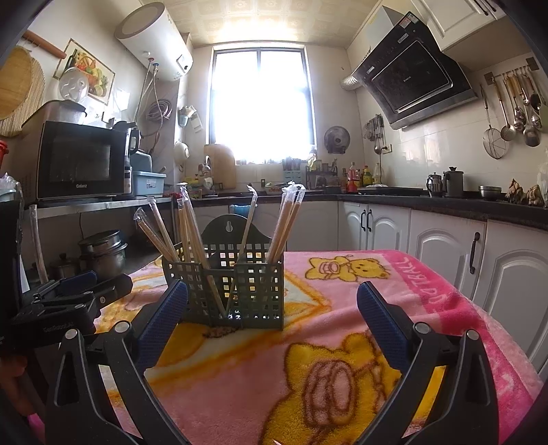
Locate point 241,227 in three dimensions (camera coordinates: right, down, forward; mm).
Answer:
(-48, 3, 332)

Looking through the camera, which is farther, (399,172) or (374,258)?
(399,172)

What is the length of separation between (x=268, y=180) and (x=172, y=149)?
0.963 meters

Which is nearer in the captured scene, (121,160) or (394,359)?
(394,359)

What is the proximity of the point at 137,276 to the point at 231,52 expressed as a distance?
9.087ft

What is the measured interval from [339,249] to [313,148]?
110.2 centimetres

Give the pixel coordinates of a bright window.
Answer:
(261, 102)

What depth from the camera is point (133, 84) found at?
116.3cm

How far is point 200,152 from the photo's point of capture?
193.2 cm

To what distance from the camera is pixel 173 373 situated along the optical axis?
7.02 inches

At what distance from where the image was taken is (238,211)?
1401mm

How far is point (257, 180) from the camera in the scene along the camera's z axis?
204.2 cm

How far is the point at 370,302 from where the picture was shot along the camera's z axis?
3.67 inches

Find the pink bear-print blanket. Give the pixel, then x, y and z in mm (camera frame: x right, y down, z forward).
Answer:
(343, 342), at (92, 153, 231)

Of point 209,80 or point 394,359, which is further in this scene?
point 209,80

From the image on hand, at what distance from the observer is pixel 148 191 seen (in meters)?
1.182

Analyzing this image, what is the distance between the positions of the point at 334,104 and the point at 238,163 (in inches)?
49.18

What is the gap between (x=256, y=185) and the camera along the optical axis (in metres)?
2.044

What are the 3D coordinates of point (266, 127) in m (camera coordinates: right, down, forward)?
(-0.054, -1.030, 2.066)
